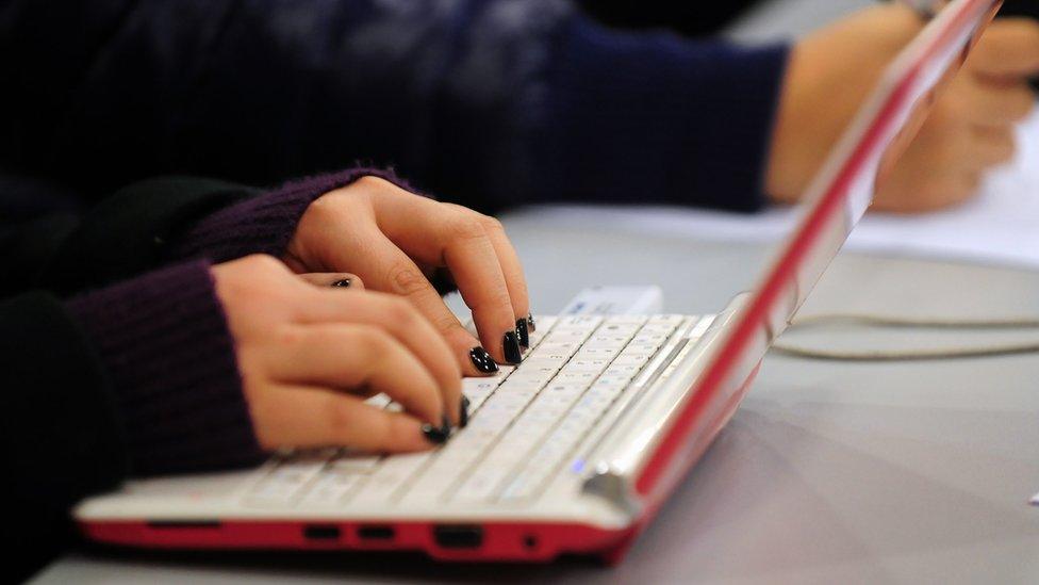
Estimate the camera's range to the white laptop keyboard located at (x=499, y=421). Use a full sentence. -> The white laptop keyboard located at (x=499, y=421) lies at roughly 516 millimeters from the camera.
